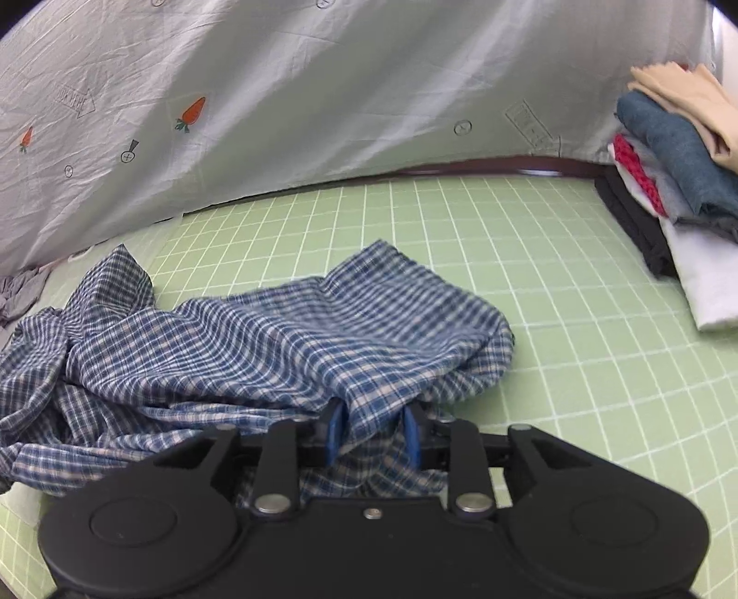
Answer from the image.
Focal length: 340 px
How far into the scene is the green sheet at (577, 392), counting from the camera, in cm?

I'd say 23.8 centimetres.

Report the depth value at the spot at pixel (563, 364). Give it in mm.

The camera is 257 millimetres from the spot at pixel (563, 364).

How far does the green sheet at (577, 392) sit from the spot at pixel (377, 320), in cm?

Around 17.1 centimetres, point to point.

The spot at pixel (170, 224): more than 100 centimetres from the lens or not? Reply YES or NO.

NO

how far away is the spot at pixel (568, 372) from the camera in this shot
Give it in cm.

It's 25.2 centimetres away.

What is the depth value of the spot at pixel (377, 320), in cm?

Estimated at 26.3 centimetres.

